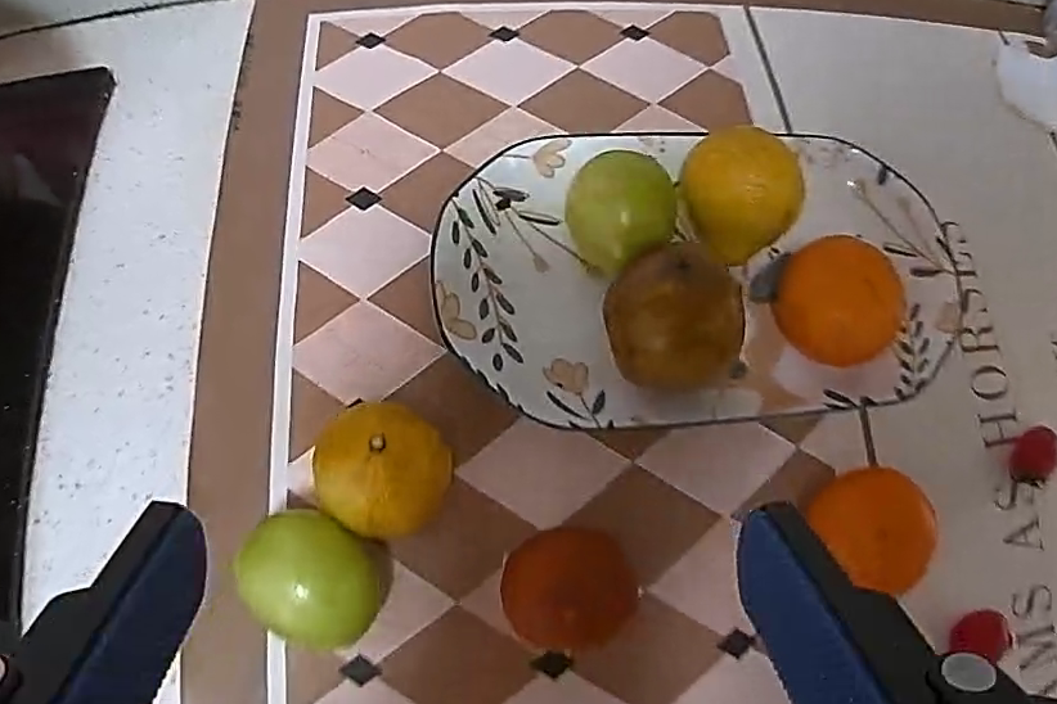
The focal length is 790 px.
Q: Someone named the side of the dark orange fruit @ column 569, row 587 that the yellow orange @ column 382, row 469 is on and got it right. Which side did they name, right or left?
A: Left
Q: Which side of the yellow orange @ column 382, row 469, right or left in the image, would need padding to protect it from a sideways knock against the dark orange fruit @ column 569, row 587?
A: Right
